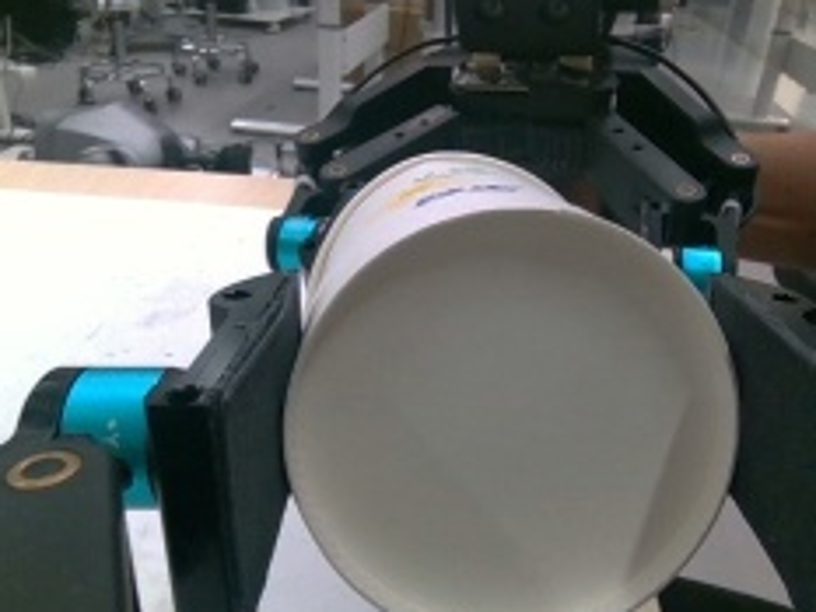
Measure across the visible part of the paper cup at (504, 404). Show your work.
Real span: about 5.2 cm
Endpoints: (385, 606), (612, 224)
Span in the image = sqrt((612 - 385)^2 + (606 - 224)^2) = 444 px
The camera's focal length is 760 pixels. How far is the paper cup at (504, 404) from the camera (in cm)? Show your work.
Distance from the camera = focal length * real span / span in the image = 760 * 5.2 / 444 = 8.9 cm
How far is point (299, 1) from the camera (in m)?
5.384
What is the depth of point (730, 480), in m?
0.098
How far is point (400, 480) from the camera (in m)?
0.090
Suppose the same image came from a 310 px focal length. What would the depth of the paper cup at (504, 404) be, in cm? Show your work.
Distance from the camera = focal length * real span / span in the image = 310 * 5.2 / 444 = 3.6 cm
